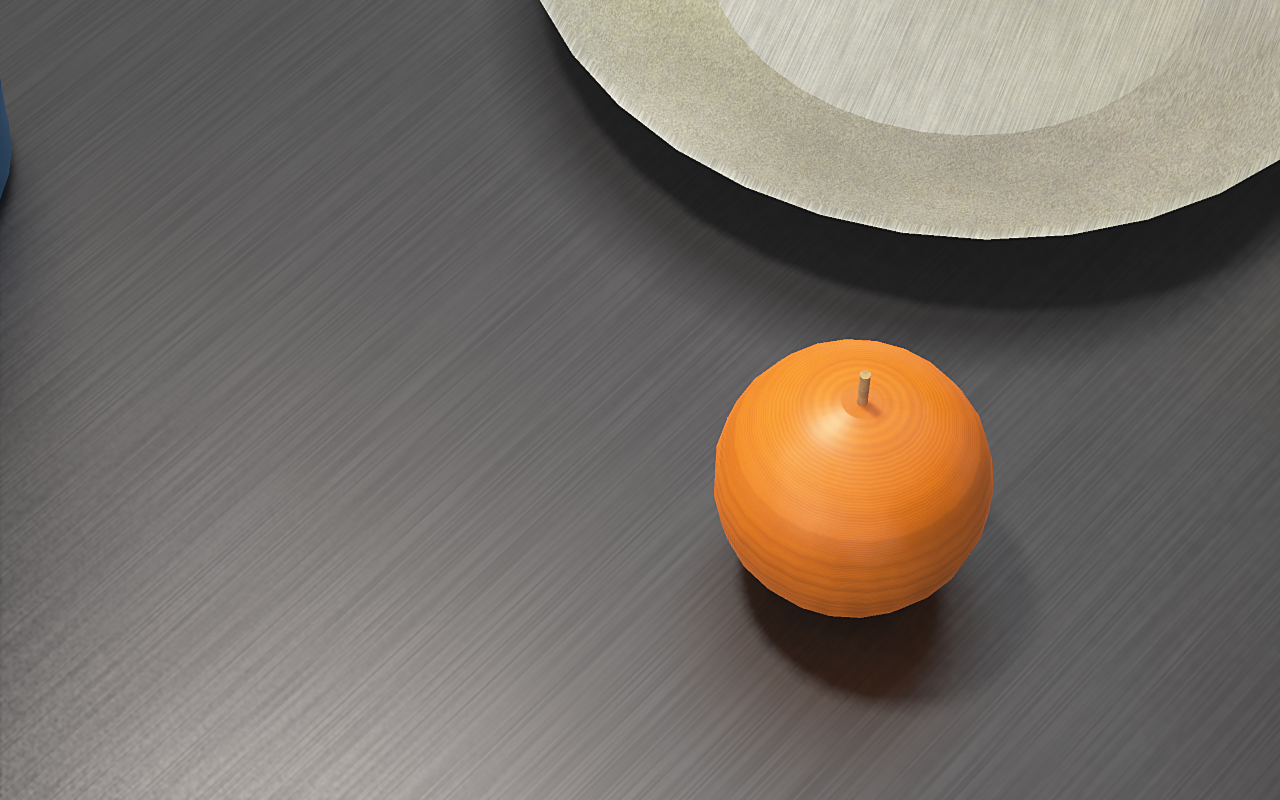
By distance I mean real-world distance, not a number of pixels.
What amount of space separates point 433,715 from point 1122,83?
10.17 inches

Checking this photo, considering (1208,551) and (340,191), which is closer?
(1208,551)

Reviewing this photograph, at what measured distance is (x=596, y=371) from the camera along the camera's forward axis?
860 mm

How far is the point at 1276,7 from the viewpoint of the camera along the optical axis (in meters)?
0.922

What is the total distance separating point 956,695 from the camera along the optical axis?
0.806 metres

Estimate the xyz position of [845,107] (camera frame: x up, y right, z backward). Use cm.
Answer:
(7.6, 5.3, -90.7)

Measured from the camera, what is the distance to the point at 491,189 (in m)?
0.894

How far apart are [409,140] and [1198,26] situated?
211mm

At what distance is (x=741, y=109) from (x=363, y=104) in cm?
9.9

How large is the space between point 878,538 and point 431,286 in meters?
0.155

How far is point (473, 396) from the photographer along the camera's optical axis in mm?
854

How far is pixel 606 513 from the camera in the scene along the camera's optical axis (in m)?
0.835

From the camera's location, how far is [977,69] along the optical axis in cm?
91.6

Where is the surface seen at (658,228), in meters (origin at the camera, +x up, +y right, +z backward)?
(0.043, 0.005, -0.887)

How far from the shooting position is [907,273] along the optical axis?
880 millimetres

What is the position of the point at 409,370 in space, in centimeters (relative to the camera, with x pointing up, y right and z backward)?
(0.7, -5.6, -85.9)

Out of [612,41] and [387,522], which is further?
[612,41]

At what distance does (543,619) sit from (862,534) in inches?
3.34

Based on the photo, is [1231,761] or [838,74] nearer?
[1231,761]

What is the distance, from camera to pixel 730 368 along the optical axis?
0.861 m

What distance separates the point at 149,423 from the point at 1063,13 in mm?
267
